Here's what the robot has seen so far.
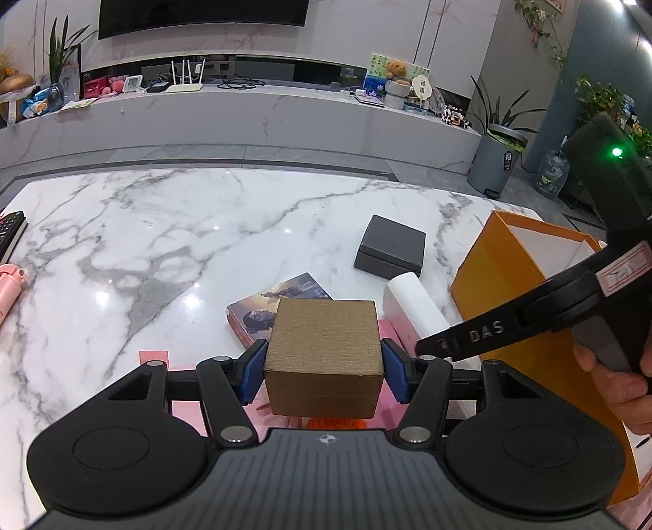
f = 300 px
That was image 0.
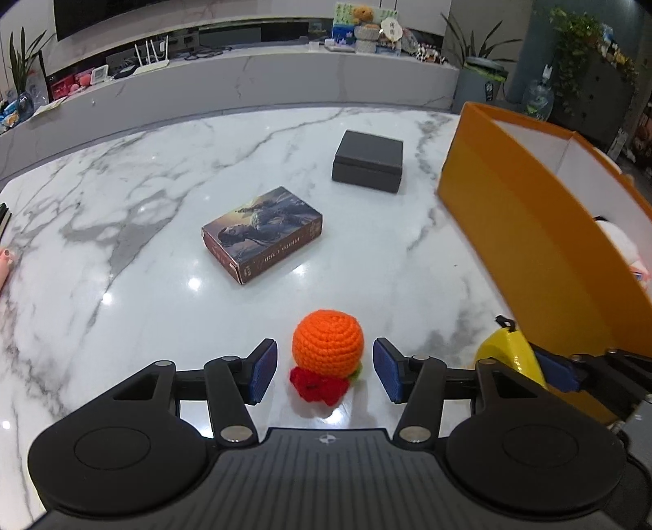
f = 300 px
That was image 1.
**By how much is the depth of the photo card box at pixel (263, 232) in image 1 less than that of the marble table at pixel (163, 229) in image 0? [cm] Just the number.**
10.3

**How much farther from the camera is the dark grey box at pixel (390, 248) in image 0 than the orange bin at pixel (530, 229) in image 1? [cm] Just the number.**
13.1

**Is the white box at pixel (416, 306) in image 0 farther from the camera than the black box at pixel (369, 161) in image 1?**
No

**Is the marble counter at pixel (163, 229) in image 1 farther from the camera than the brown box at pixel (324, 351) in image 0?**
Yes

